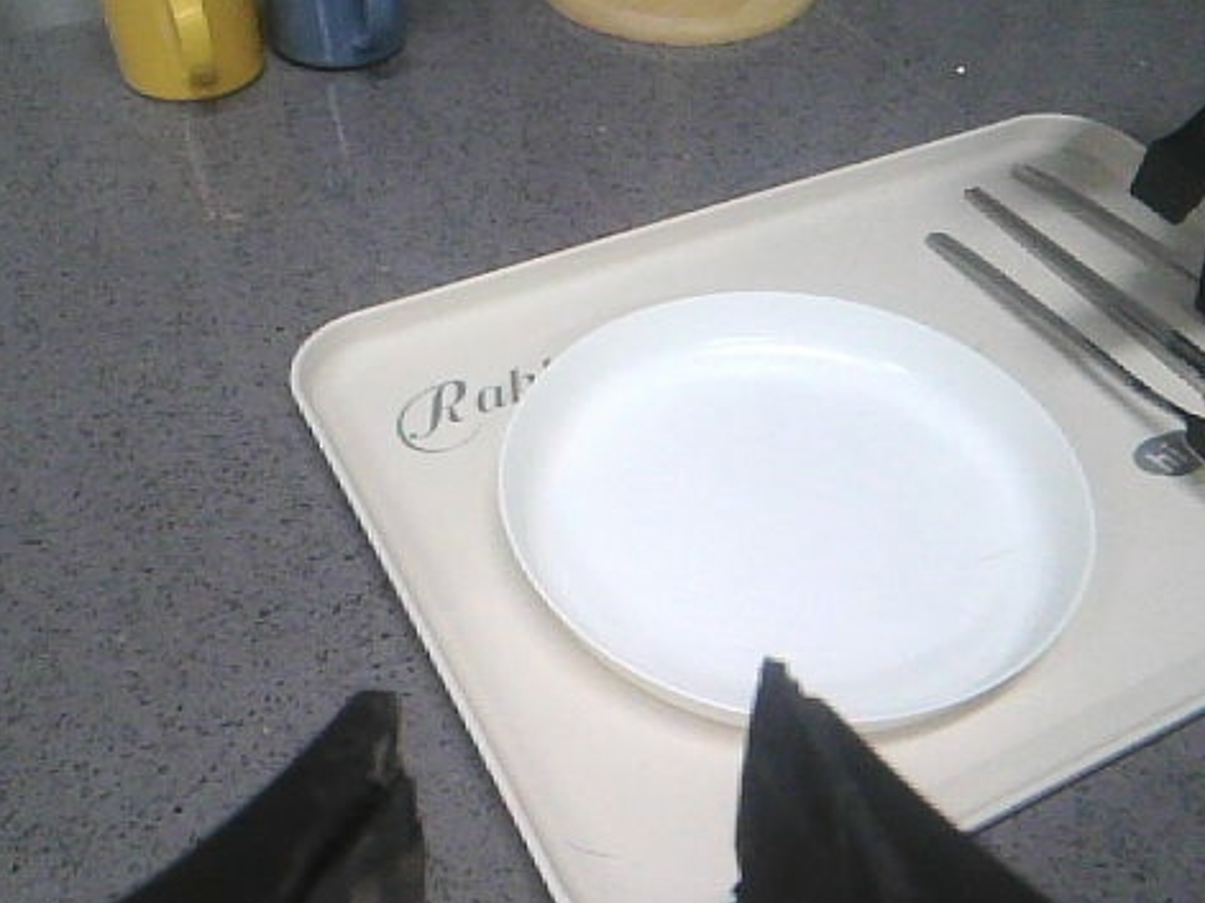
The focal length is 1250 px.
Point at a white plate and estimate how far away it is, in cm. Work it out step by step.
Location: (799, 479)
Edges: (502, 501), (1090, 513)
Size in the image = √((1090 − 502)² + (513 − 501)²) = 588 px
Physical size ≈ 18.3 cm
Depth = focal length × physical size ÷ size in the image = 1250 × 18.3 ÷ 588 = 38.9 cm
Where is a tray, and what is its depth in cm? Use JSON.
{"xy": [617, 781], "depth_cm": 33.9}
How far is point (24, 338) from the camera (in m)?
0.463
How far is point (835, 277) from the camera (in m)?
0.495
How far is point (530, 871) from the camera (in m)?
0.322
